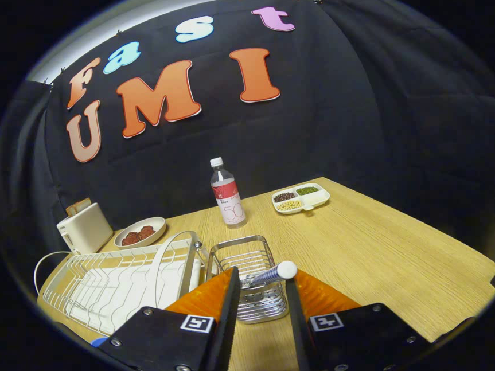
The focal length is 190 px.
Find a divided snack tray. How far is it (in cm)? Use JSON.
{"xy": [312, 200], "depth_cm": 48.3}
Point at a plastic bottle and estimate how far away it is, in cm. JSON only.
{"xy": [223, 178], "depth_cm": 43.5}
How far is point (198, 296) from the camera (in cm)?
9.5
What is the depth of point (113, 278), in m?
0.288
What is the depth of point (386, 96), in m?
0.587
